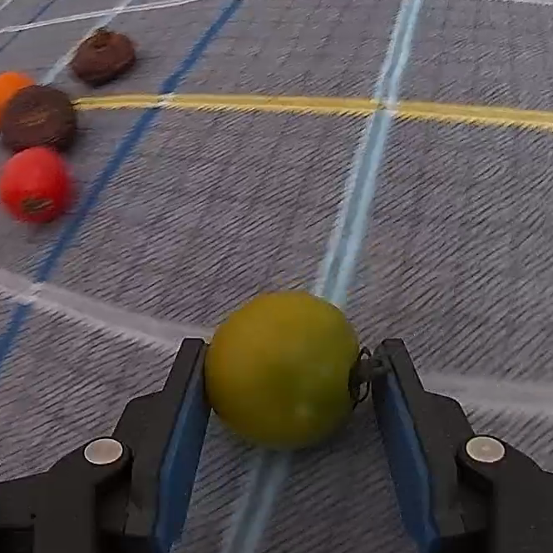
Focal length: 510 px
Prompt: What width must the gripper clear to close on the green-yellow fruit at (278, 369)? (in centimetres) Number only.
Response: 3.0

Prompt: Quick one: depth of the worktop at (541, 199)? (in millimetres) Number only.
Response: 155

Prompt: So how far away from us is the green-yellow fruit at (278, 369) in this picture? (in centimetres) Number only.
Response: 10.0

